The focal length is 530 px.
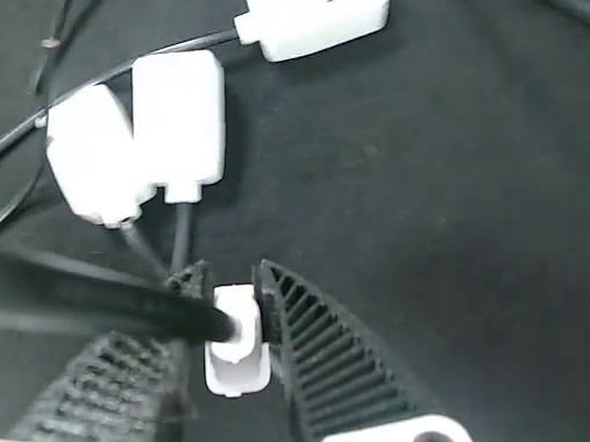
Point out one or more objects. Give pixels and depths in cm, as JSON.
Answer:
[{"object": "white plug", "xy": [233, 362], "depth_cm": 11.7}]

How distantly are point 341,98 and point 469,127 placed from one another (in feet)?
0.165

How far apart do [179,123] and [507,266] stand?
0.129 m

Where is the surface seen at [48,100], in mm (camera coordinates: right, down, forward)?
(-110, -54, 230)

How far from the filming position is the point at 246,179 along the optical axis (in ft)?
0.688

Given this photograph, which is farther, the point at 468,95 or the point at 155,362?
the point at 468,95

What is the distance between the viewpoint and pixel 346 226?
0.200 m

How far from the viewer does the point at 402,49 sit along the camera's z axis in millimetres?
214

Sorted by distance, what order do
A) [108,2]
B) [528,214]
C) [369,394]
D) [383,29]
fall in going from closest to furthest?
[369,394] → [528,214] → [383,29] → [108,2]

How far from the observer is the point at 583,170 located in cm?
19.4

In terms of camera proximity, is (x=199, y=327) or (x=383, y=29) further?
(x=383, y=29)

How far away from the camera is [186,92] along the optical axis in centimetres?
19.8

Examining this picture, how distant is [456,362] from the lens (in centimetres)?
18.5

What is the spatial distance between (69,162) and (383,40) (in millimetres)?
134

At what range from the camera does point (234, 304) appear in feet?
0.390

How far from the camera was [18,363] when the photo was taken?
204 mm

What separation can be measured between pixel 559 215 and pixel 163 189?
148mm

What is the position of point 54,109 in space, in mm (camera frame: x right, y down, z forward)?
(-96, -44, 206)
